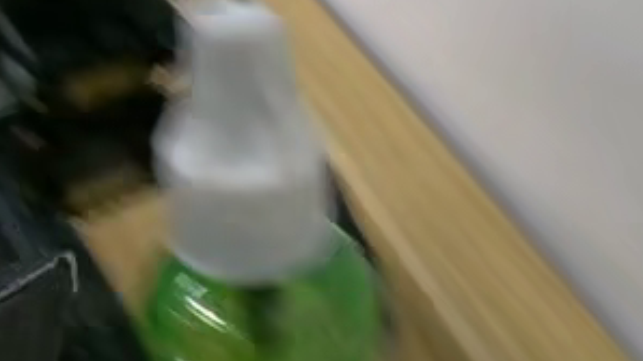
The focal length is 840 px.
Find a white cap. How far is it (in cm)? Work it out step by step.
Position in the image: (240, 154)
Edge pixels: (155, 155), (314, 124)
Apparent size = sqrt((314 - 155)^2 + (155 - 124)^2) = 162 px
True size ≈ 2.7 cm
Depth = focal length * true size / apparent size = 840 * 2.7 / 162 = 14.0 cm
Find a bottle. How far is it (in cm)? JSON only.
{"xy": [264, 318], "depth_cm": 14.4}
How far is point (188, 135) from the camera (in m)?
0.134
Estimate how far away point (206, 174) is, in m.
0.134
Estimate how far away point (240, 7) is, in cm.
12.5
